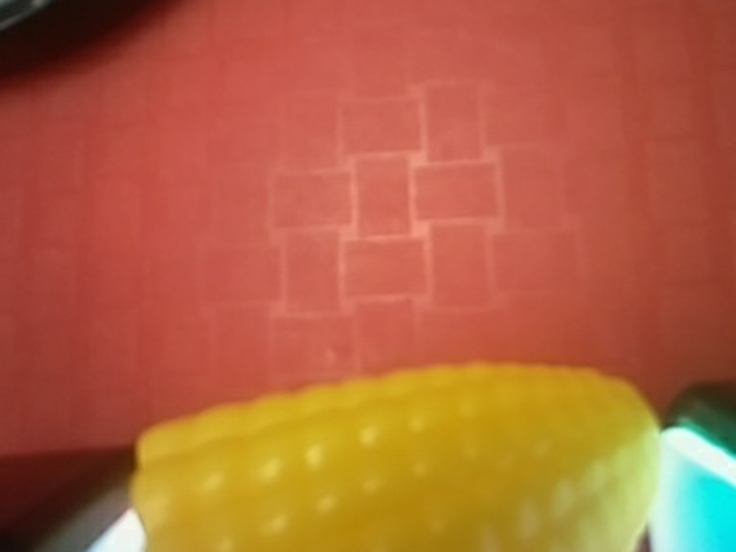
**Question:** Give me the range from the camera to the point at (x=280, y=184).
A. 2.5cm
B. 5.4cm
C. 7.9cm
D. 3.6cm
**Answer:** C.

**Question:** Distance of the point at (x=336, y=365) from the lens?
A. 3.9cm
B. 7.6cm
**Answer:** B.

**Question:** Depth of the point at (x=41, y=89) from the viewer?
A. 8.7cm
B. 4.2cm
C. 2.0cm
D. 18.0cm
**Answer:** A.

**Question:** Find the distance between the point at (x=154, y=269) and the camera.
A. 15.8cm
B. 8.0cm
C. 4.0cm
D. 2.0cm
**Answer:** B.

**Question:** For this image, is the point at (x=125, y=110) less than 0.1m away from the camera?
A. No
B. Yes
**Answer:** B.

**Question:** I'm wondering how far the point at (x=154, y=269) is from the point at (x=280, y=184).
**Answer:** 1.9cm

